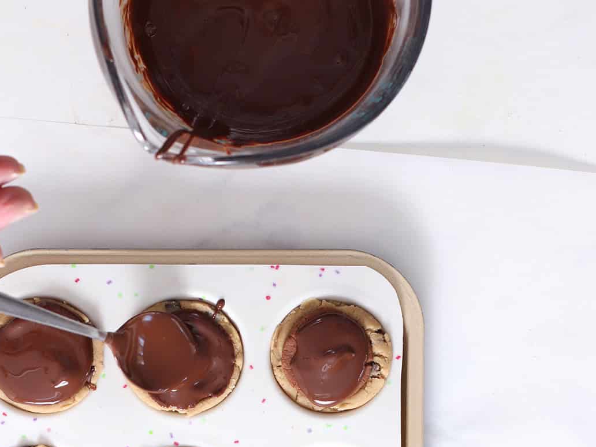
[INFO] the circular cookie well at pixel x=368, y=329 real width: 0.052 m.
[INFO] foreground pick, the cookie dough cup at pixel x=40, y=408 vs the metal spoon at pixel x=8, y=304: The metal spoon.
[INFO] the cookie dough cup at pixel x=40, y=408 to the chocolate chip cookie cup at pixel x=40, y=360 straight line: 0.021 m.
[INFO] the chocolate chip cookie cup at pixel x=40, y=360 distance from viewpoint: 0.433 m.
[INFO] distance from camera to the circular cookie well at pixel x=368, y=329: 0.443 m.
